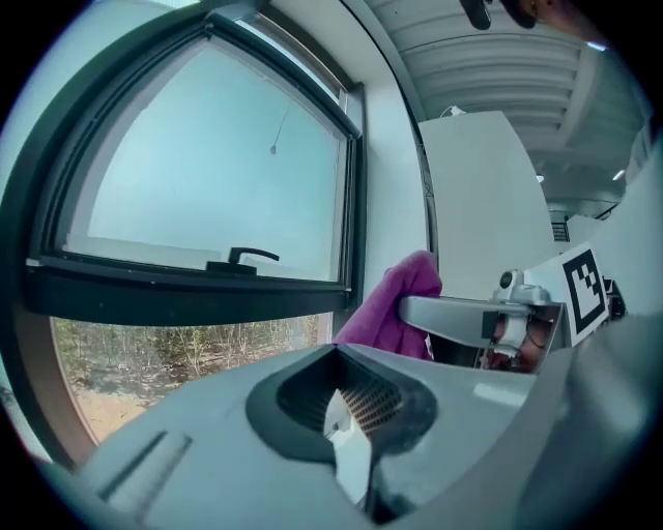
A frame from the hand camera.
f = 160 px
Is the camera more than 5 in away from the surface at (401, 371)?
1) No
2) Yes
1
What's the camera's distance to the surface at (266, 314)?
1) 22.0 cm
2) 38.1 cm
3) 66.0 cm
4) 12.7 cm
2
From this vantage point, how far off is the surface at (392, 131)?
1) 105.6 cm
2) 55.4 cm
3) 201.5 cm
2
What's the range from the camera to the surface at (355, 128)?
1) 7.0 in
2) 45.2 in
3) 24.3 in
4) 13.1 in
3
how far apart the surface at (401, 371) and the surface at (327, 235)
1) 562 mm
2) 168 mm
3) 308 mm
1
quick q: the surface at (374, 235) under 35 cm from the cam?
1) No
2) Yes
1
